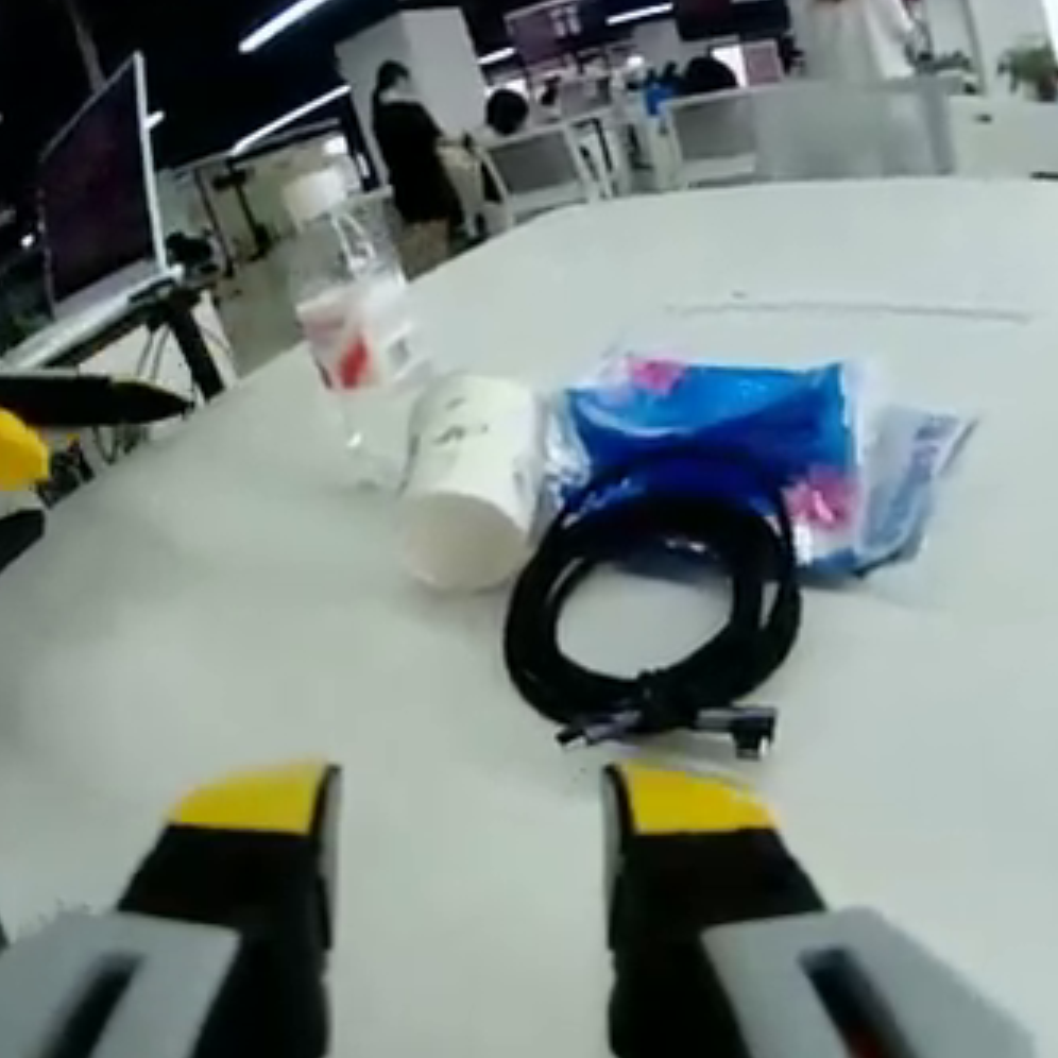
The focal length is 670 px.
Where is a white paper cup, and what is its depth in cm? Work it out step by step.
Location: (476, 425)
Opposite edges: (457, 592), (487, 377)
Span in pixels = √((487 - 457)² + (592 - 377)²) = 217 px
True span ≈ 9.5 cm
Depth = focal length · true span / span in pixels = 670 · 9.5 / 217 = 29.3 cm
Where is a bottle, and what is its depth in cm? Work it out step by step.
Location: (348, 282)
Opposite edges: (315, 358), (413, 331)
Span in pixels = √((413 - 315)² + (358 - 331)²) = 102 px
True span ≈ 5.4 cm
Depth = focal length · true span / span in pixels = 670 · 5.4 / 102 = 35.5 cm
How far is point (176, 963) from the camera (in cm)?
4.8
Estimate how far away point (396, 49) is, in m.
4.84
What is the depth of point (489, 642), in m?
0.25
